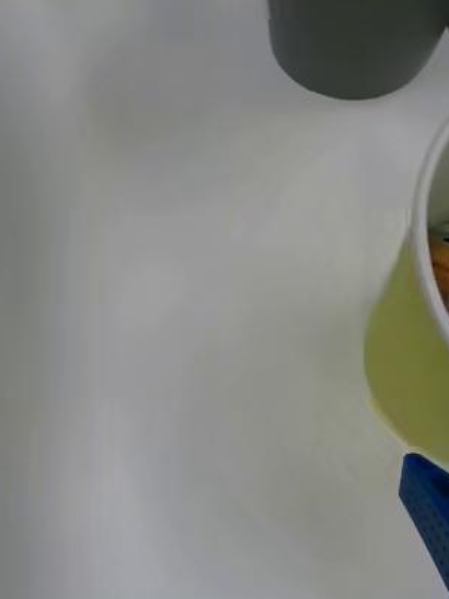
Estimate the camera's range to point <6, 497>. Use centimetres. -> I'd estimate 43.5 cm.
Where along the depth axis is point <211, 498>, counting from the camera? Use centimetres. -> Its depth is about 44.3 cm.
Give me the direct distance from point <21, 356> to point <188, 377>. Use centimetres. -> Best guess: 14.0 cm.
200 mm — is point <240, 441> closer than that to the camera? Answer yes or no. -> No
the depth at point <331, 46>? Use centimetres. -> It's roughly 49.5 cm from the lens.
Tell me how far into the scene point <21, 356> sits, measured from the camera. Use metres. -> Somewhere near 0.473 m.
